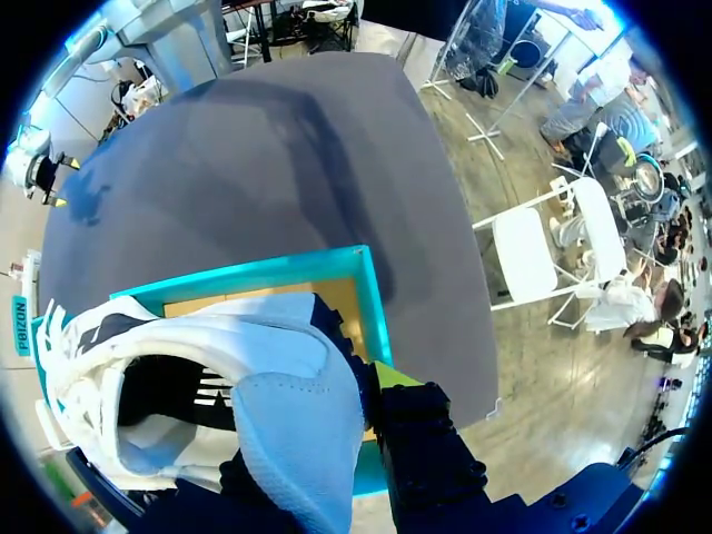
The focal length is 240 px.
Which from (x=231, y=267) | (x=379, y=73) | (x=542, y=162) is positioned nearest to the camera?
(x=231, y=267)

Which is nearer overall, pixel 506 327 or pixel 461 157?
pixel 506 327

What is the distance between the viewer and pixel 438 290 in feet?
1.236

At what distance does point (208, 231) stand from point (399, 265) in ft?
1.124

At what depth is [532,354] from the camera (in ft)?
3.854

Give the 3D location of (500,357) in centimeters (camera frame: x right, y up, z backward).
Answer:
(88.4, -51.5, -116.1)

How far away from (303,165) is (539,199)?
0.980 metres

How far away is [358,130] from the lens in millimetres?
415

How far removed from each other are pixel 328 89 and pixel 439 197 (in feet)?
1.210

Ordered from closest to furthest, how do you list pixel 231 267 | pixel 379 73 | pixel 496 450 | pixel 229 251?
1. pixel 231 267
2. pixel 229 251
3. pixel 379 73
4. pixel 496 450

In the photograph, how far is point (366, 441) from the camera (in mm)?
319

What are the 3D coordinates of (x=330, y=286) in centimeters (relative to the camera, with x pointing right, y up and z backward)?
(-3.5, -2.1, -35.9)

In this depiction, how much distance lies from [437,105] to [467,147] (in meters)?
0.450

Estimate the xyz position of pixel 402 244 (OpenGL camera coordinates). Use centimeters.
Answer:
(8.0, 4.7, -38.3)

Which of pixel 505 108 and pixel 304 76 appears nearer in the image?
pixel 304 76

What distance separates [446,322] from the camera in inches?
14.58

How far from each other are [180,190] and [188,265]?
0.169 m

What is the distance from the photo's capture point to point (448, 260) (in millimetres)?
386

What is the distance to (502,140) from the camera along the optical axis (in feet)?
4.669

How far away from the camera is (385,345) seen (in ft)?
0.711

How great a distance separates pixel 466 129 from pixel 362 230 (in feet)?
5.468

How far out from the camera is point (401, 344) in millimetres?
359
